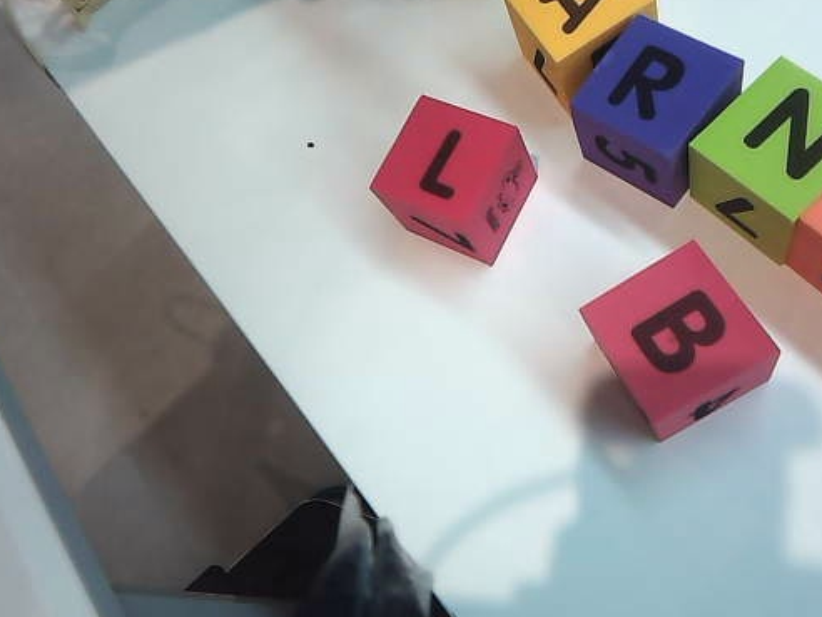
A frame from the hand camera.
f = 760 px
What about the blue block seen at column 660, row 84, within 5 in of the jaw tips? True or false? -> False.
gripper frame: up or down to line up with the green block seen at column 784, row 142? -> Down.
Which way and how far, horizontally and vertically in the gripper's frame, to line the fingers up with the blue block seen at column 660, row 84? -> 3.7 in to the right, 0.9 in down.
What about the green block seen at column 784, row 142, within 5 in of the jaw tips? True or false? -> False.
